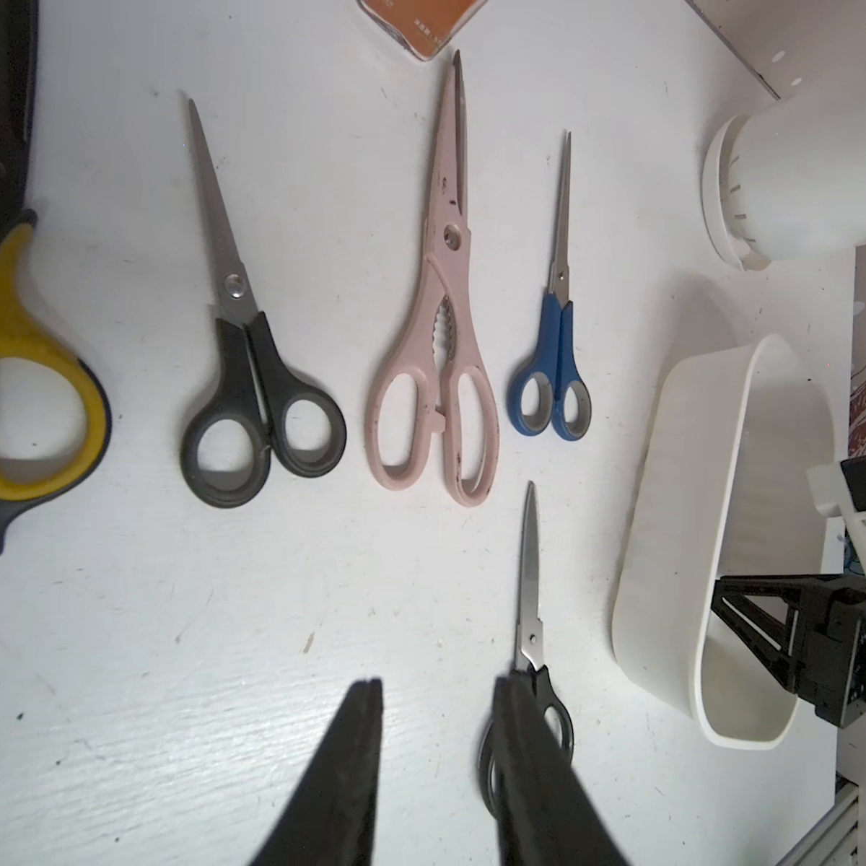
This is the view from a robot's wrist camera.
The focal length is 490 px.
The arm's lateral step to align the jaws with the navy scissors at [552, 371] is 6cm to the right.
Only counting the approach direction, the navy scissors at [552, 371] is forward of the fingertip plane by 20cm.
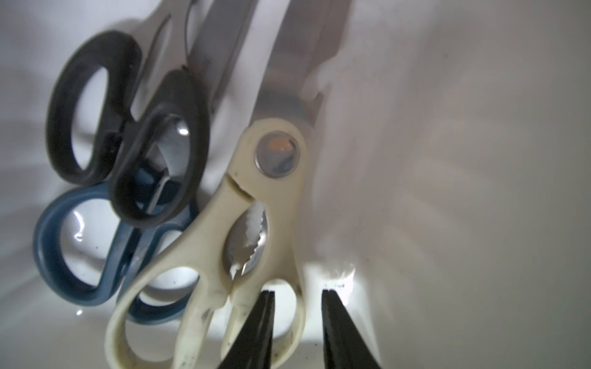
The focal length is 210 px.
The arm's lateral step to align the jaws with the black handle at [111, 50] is 6cm to the left.
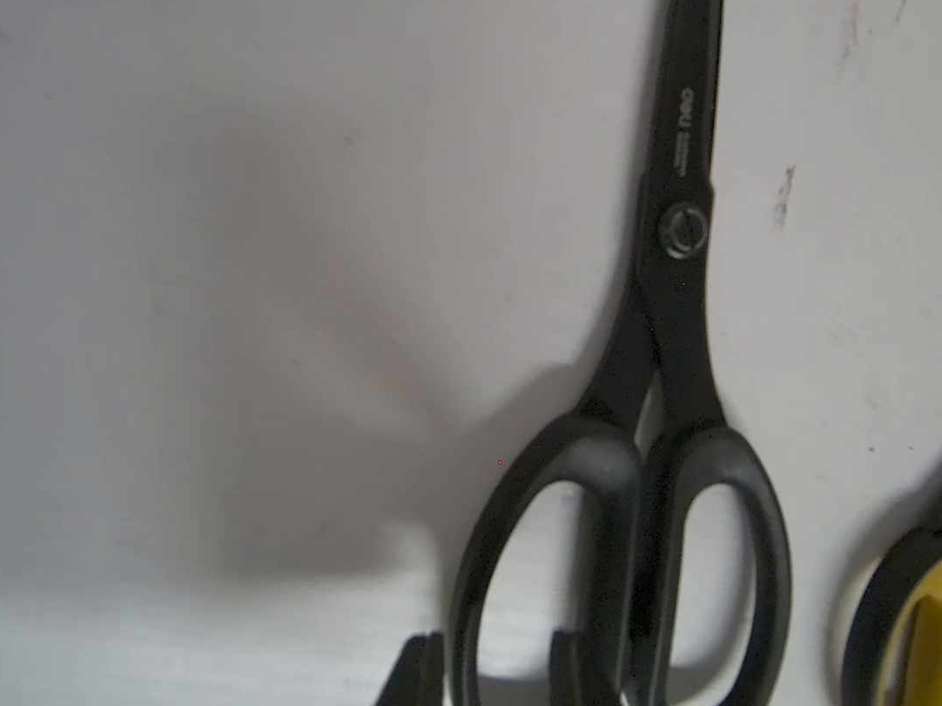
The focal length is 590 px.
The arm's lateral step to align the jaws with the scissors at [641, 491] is 3cm to the right.
